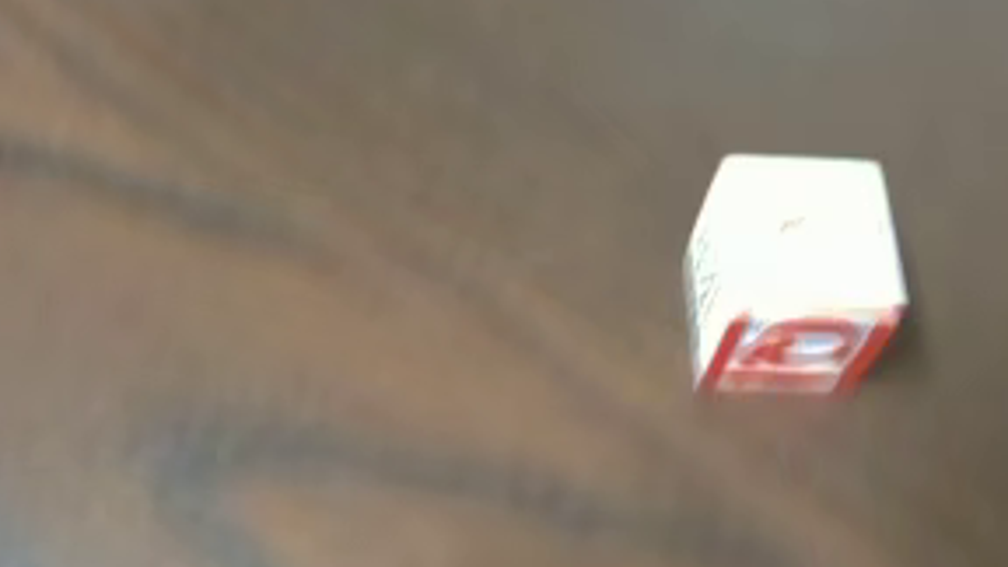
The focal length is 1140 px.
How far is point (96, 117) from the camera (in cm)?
22.8
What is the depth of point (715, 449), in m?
0.206
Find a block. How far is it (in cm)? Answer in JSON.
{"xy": [799, 302], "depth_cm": 19.0}
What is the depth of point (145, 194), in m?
0.220
